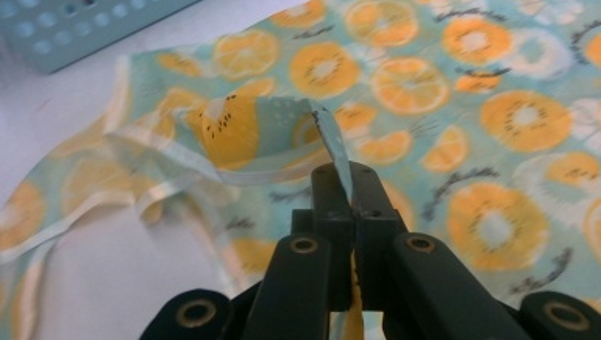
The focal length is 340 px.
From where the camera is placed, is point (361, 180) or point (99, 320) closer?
point (361, 180)

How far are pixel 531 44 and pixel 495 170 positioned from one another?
0.107m

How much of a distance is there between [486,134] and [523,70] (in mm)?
61

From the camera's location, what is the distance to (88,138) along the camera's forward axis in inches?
8.98

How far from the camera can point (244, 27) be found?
10.46 inches

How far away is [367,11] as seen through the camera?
10.00 inches

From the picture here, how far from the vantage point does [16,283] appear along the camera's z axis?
18.5cm

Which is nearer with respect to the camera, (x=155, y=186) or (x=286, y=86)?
(x=155, y=186)

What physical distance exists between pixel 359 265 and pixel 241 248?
0.356 ft

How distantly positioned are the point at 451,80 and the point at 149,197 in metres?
0.198

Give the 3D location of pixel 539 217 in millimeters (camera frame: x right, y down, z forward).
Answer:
(123, 24, 170)

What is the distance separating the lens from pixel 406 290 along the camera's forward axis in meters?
0.063

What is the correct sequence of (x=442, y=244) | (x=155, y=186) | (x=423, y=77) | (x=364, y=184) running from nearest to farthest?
(x=442, y=244) → (x=364, y=184) → (x=155, y=186) → (x=423, y=77)

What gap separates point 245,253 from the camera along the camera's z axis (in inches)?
6.87

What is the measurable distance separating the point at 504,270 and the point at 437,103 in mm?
103

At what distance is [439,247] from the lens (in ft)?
0.231

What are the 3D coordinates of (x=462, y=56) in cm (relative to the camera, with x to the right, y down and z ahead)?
(11.0, -7.7, 22.6)

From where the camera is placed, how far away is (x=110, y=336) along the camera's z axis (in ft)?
0.544

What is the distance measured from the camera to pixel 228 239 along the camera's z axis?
179mm

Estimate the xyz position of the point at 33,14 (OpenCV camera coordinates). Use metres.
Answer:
(-0.176, -0.103, 0.228)

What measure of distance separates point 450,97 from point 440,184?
0.208 feet

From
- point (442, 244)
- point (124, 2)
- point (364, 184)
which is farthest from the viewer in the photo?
point (124, 2)

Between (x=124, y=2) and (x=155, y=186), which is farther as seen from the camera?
(x=124, y=2)
